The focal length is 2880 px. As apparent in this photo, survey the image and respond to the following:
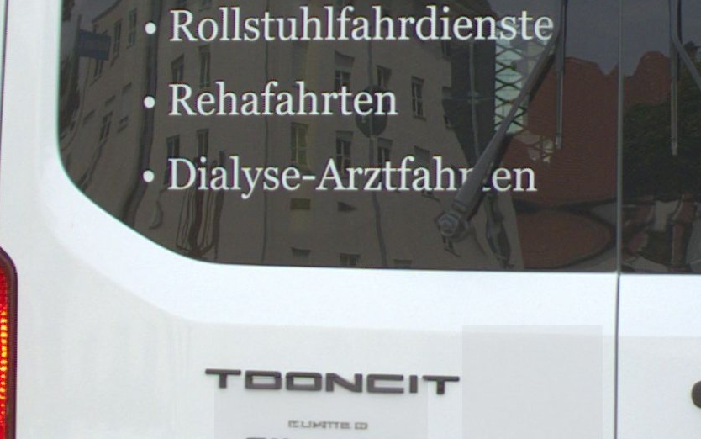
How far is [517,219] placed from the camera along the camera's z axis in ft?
12.6

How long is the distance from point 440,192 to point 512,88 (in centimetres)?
19

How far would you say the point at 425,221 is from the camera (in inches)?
153

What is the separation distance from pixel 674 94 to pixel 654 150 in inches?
3.3

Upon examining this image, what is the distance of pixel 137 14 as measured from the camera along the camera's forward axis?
4.88m

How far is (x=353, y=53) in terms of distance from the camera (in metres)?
3.90

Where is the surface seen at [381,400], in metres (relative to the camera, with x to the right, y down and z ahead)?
(0.04, 0.24, 3.88)

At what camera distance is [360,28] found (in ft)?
13.0

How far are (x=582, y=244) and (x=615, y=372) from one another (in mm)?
238

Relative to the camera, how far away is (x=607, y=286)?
3.82 meters

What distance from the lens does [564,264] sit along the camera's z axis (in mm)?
3805

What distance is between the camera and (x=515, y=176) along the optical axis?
12.8 feet

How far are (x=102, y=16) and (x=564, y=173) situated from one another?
2.31 feet

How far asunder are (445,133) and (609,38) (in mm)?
283

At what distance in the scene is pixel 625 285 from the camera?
3807mm

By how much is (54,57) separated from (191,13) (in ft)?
0.66

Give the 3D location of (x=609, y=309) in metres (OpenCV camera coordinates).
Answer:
(0.34, 0.12, 3.81)

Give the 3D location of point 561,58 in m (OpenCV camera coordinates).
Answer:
(0.28, -0.21, 3.83)
